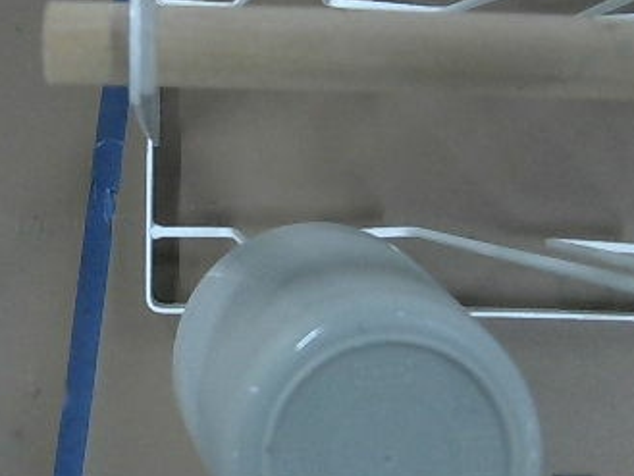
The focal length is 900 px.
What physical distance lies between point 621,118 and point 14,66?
0.706ft

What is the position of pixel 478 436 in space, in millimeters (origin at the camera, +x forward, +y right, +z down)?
(162, 28, 34)

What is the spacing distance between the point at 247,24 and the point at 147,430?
0.21 m

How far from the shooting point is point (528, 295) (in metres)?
0.33

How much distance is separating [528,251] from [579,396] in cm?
5.4

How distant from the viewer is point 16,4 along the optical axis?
0.30 metres

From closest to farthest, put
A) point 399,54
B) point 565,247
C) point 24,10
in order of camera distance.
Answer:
point 399,54 < point 24,10 < point 565,247

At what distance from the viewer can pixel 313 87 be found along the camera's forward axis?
0.471ft

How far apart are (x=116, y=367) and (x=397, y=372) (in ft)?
0.57

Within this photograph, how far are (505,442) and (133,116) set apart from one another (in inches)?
7.46

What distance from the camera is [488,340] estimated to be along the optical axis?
165 mm

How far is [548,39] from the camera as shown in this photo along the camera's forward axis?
14.4 centimetres

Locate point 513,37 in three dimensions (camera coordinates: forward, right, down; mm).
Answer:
(143, 30, -31)

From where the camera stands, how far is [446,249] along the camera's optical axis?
0.32 meters

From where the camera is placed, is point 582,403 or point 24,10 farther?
point 582,403

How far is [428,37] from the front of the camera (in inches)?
5.55

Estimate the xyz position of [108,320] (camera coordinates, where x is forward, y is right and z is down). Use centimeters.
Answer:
(30.9, -7.2, 2.9)

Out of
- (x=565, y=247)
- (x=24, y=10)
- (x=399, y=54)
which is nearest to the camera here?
(x=399, y=54)

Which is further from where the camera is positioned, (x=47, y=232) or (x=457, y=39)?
(x=47, y=232)

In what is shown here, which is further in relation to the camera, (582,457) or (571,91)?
(582,457)

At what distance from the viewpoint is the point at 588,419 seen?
0.34m

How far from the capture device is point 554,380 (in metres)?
0.33

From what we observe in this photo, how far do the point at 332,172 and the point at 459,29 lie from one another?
17.6 centimetres
